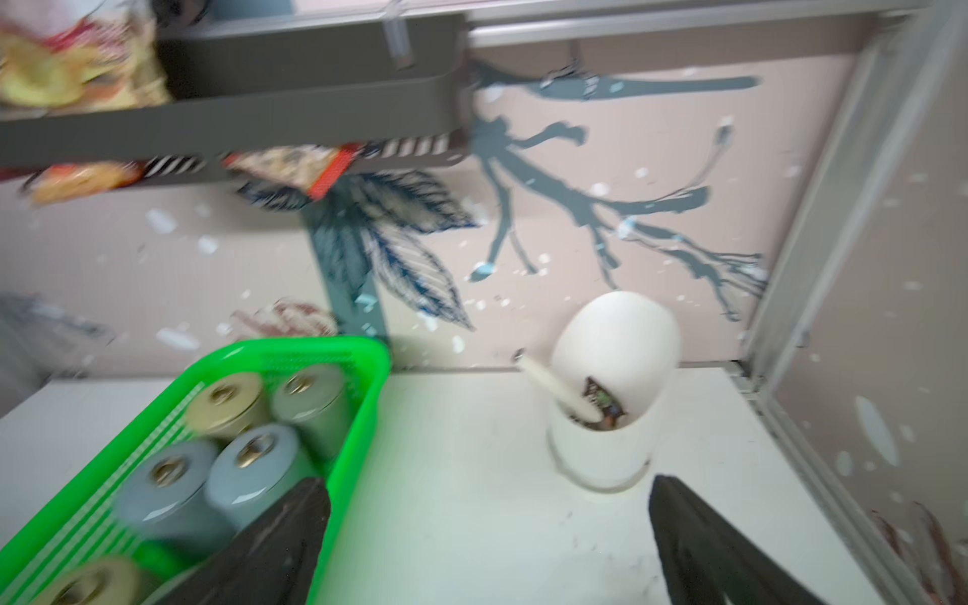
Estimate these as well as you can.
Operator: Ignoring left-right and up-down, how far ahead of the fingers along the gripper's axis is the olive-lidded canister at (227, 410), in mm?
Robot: 224 mm
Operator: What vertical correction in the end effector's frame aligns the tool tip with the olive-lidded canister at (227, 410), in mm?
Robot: Down by 187 mm
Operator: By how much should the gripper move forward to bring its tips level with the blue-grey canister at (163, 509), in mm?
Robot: 128 mm
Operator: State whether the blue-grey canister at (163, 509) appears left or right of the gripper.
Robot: Left
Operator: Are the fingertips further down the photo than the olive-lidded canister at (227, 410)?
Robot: Yes
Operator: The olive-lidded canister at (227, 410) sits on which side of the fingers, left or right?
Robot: Left
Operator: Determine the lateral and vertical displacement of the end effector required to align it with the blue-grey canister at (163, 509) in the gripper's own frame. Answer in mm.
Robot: Left by 291 mm and down by 205 mm
